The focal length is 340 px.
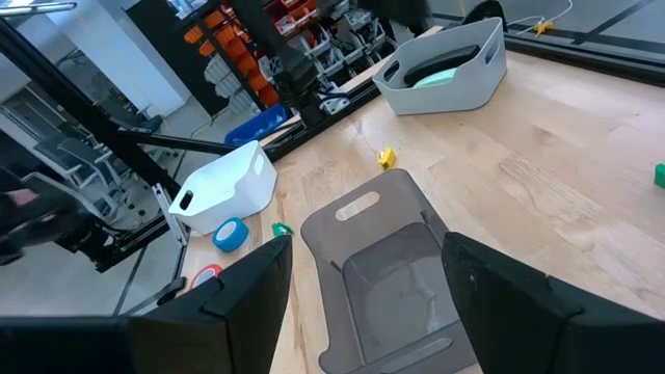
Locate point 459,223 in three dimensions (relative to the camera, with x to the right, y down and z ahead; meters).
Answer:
(0.143, 0.040, 0.382)

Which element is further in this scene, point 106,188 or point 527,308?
point 106,188

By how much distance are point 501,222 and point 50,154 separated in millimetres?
4538

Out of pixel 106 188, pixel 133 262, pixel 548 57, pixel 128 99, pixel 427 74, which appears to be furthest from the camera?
pixel 128 99

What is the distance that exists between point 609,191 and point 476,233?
0.126 m

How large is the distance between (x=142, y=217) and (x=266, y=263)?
3765mm

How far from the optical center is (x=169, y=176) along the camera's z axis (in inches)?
29.27

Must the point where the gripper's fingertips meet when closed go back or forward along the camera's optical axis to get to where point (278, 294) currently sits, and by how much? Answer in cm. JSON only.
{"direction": "back", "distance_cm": 2.1}

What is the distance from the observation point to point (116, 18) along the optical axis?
13.916 ft

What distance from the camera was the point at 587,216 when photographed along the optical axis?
1.026 ft

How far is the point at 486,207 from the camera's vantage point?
1.245ft

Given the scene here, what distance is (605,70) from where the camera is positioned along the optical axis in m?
0.432

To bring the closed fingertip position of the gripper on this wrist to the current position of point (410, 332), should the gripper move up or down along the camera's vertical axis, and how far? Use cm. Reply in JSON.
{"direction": "down", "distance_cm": 11.8}

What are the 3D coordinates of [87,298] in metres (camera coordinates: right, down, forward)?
(-2.160, 0.963, 2.924)

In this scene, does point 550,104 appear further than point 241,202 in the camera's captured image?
No

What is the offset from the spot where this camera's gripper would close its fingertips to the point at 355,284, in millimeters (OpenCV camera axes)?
(15, 93, 284)

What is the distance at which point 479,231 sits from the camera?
0.363 m

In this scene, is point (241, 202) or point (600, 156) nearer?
point (600, 156)

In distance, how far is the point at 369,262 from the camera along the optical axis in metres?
0.407

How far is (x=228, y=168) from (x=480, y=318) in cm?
67.3

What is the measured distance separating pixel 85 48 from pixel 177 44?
1305mm

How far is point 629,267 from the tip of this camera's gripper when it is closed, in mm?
279

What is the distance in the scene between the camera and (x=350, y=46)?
2.256 meters

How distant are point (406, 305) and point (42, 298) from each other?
4.439 metres

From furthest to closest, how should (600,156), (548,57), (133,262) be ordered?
(133,262) → (548,57) → (600,156)

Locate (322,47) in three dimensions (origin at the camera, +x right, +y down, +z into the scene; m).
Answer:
(-0.072, -0.909, 2.154)

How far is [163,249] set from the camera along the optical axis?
2.873 metres
